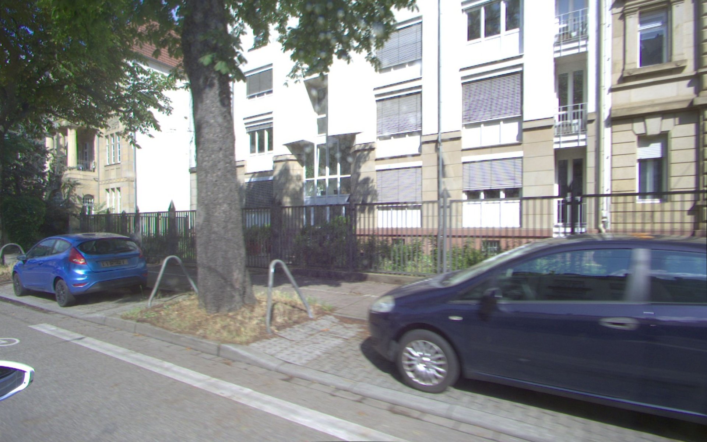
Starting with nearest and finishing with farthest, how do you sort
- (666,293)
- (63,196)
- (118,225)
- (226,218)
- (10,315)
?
(666,293), (226,218), (10,315), (118,225), (63,196)

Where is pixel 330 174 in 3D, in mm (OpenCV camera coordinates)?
(-1201, -2638, 18718)

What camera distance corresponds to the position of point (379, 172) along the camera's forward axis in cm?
1583

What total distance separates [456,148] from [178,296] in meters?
10.9

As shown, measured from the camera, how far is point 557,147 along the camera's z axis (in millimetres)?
12265

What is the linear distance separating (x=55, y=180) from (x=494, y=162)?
31.2 meters

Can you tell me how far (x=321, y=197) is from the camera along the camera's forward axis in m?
18.2

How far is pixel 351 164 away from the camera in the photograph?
20.1m

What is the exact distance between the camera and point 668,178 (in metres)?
10.9

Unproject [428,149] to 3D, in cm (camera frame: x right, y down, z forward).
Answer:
(301, -302, 1458)

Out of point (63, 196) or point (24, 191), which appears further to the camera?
point (63, 196)

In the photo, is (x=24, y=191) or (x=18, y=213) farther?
(x=24, y=191)

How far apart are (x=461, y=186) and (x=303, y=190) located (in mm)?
8231

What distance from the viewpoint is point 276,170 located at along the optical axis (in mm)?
18949

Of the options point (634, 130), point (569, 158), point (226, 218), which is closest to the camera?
point (226, 218)

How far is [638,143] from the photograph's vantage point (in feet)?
36.8

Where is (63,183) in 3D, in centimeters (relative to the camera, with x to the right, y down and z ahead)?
(-2088, -306, 2594)

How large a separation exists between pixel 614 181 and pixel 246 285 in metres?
11.6

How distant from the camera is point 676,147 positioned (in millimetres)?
10660

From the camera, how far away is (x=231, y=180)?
5.85m

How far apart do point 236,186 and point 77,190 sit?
95.5 feet

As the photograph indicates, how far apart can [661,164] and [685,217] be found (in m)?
3.35

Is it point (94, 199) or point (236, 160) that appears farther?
point (94, 199)
